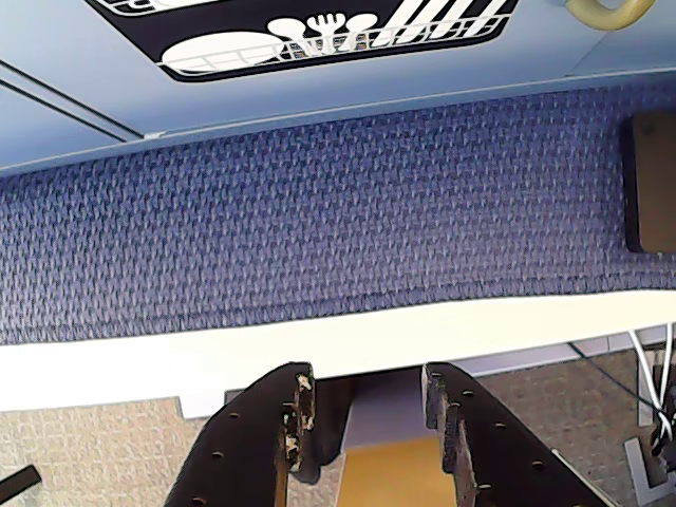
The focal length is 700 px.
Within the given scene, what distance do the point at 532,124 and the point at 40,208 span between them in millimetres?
197

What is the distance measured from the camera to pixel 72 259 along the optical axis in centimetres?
26.7

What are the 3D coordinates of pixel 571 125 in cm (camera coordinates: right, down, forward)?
(8.4, -5.0, 27.2)

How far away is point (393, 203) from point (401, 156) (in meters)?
0.019

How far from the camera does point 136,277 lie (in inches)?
10.62

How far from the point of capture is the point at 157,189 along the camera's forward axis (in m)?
0.266

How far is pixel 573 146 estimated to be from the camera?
0.273m

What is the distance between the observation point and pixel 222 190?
269mm

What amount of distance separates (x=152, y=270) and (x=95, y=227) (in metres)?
0.028

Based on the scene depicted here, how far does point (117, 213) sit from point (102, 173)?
0.054ft

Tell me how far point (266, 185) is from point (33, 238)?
95 millimetres

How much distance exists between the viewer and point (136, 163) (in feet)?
0.868

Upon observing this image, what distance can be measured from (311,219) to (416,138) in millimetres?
52

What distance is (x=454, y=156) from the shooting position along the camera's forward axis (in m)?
0.273

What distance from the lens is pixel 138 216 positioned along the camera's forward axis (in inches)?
10.51

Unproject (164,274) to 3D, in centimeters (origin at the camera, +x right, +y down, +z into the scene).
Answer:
(-7.8, 0.9, 27.0)

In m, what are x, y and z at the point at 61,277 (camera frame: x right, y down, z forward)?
(-0.119, 0.011, 0.268)

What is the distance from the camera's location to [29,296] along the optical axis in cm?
26.8
